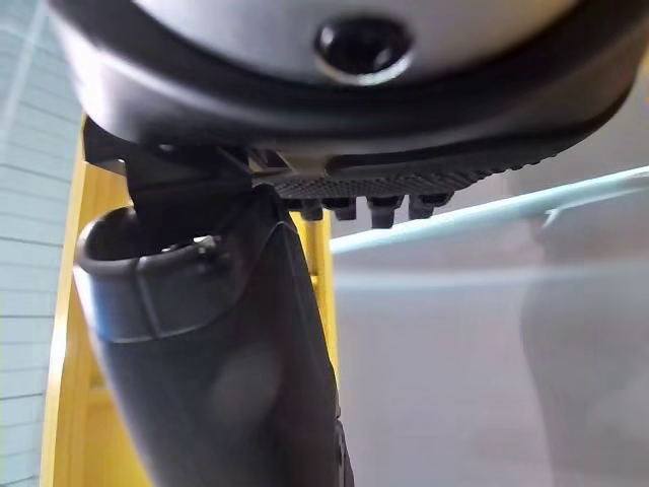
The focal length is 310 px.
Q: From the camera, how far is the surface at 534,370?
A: Estimated at 18.9 inches.
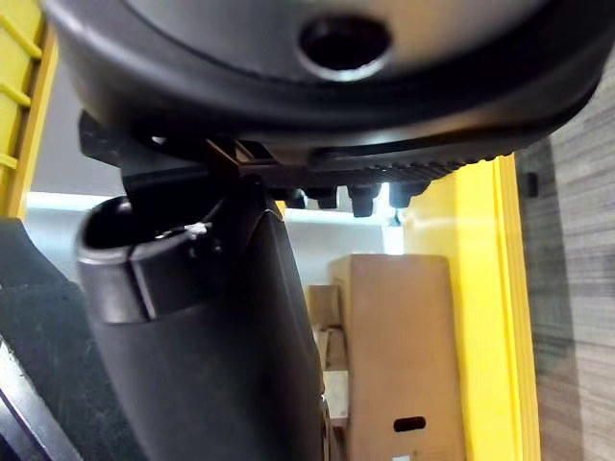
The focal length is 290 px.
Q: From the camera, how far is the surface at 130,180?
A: Estimated at 2.4 inches.
